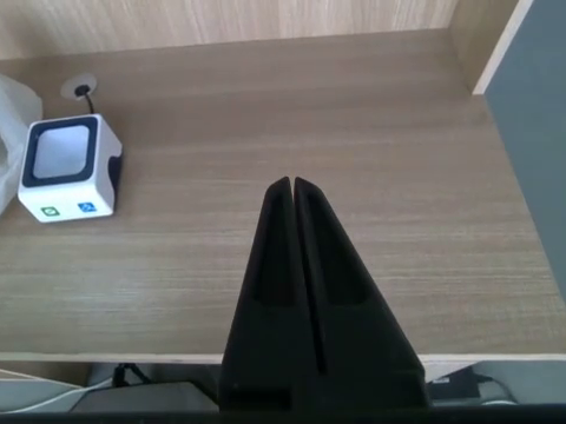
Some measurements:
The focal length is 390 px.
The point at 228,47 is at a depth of sixty-three centimetres.
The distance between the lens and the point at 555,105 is one hundred fifty-seven centimetres.
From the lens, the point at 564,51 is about one hundred seventy centimetres away.
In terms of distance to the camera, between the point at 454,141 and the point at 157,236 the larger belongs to the point at 454,141.
